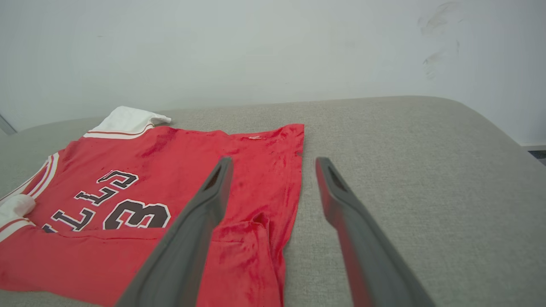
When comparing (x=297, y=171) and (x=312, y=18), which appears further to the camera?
(x=312, y=18)

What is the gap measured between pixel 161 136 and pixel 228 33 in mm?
330

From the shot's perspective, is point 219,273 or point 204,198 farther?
point 219,273

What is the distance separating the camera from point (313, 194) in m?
0.239

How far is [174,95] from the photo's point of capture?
62.9 centimetres

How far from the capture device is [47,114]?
0.721m

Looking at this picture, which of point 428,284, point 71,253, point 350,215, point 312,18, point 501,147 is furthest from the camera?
point 312,18

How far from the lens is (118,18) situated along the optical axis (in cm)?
50.9

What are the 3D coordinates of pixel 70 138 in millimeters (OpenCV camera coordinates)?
(-421, -26, 419)

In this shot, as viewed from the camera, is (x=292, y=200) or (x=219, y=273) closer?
(x=219, y=273)

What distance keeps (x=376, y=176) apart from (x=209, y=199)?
22.9 cm

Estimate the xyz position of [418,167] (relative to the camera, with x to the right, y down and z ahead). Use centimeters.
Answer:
(18.3, 2.1, 25.7)

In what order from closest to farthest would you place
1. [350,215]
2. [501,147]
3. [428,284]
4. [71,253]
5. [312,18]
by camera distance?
[350,215] < [428,284] < [71,253] < [501,147] < [312,18]

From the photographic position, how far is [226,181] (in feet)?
0.302

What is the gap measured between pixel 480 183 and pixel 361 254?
0.901ft

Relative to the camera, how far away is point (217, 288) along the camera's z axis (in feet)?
0.583

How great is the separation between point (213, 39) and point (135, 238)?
48.5 centimetres

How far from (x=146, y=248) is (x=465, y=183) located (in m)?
0.358

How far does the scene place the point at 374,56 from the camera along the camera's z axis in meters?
0.515

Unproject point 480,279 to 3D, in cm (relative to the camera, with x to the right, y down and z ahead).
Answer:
(17.5, 10.8, 16.3)

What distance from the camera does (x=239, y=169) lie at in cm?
27.8

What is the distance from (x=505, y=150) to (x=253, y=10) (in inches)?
21.00

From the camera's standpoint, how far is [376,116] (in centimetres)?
35.7
